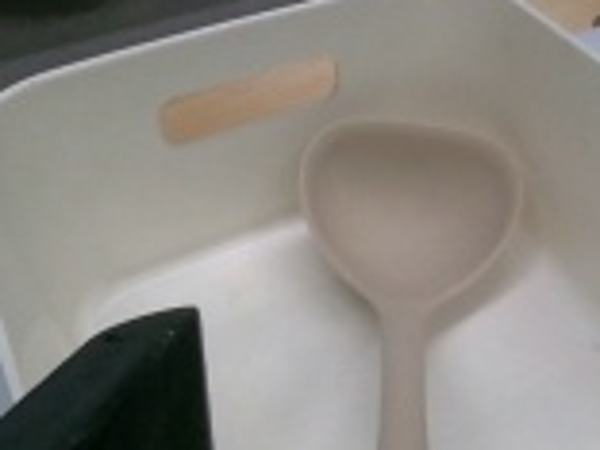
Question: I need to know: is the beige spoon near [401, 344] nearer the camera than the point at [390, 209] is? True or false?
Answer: true

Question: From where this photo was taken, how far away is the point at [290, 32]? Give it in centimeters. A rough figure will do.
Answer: Looks like 31cm.

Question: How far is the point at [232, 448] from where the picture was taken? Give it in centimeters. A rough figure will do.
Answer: Roughly 29cm.

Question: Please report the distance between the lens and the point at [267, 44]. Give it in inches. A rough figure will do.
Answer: The point at [267, 44] sits about 12in away.

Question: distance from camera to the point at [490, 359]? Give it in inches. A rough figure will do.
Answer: Maybe 12in.

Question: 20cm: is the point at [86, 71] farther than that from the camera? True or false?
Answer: true

